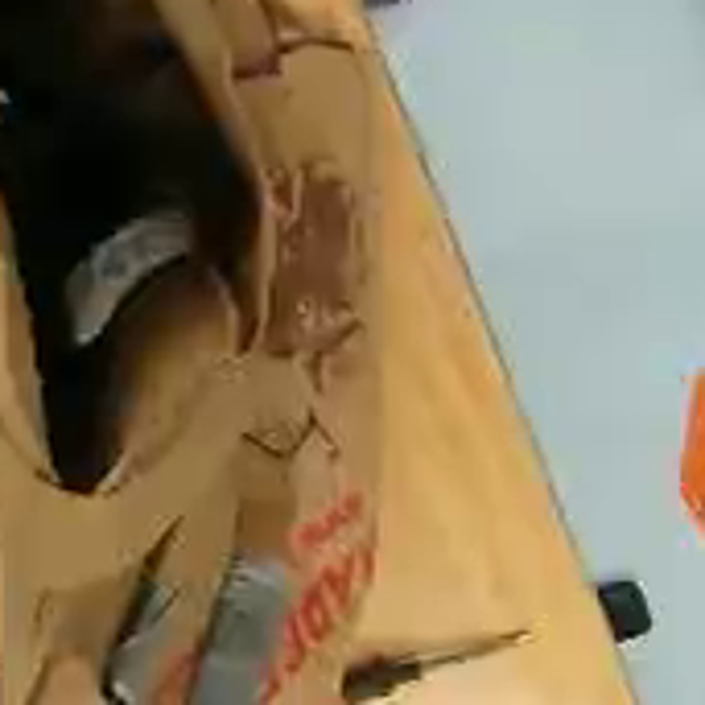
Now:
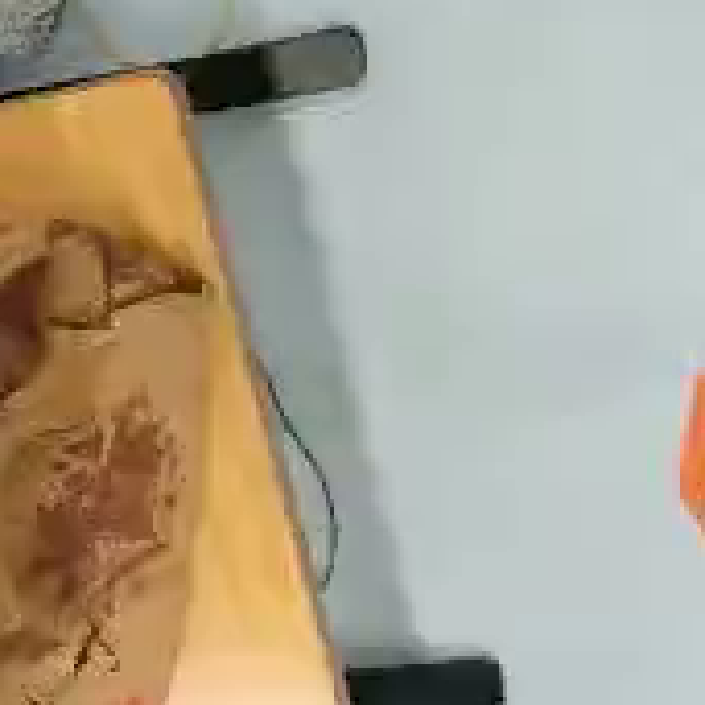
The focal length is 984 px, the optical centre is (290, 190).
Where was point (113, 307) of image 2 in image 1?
[278, 52]
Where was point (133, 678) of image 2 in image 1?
[352, 471]
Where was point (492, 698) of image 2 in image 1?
[642, 623]
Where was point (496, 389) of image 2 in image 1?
[589, 292]
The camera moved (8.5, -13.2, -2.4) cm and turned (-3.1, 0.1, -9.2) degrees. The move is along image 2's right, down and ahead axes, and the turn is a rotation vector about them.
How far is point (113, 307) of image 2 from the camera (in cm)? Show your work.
In image 1: (278, 52)
Lens distortion: small
Without the rotation = (278, 52) rotated by (3.1, -0.1, 9.2) degrees = (303, -3)
Shift in y = -3 - 307 = -310 px
Pixels from centre = -3 - 190 = -193 px
Depth = (focal length * move down - pixels from centre * move ahead) / shift = (984 * (-13.2) - (-193) * (-2.4)) / (-310) = (-12988.8 - 463.2) / (-310) = -13452 / (-310) = 43.4 cm
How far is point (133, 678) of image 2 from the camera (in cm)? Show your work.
In image 1: (352, 471)
Lens distortion: small
Without the rotation = (352, 471) rotated by (3.1, -0.1, 9.2) degrees = (309, 420)
Shift in y = 420 - 678 = -258 px
Pixels from centre = 420 - 190 = 230 px
Depth = (focal length * move down - pixels from centre * move ahead) / shift = (984 * (-13.2) - 230 * (-2.4)) / (-258) = (-12988.8 - (-552)) / (-258) = -12436.8 / (-258) = 48.2 cm
